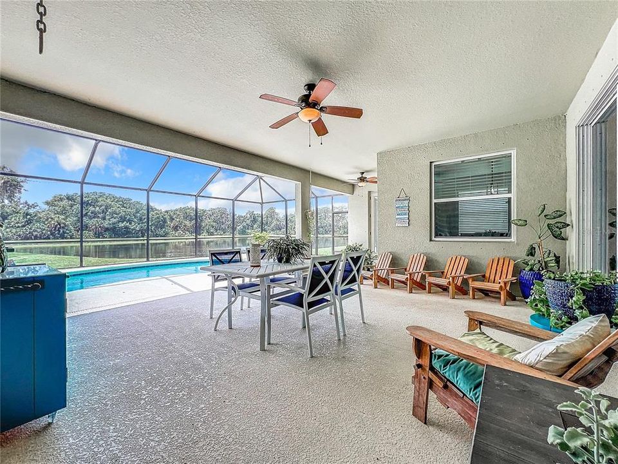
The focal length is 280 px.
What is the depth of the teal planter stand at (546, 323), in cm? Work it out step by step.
Opposite edges: (529, 319), (563, 330)
Actual size ~ 31.8 cm
Size in the image = sqrt((563 - 529)**2 + (330 - 319)**2) = 36 px
Depth = focal length * actual size / size in the image = 280 * 31.8 / 36 = 247.3 cm
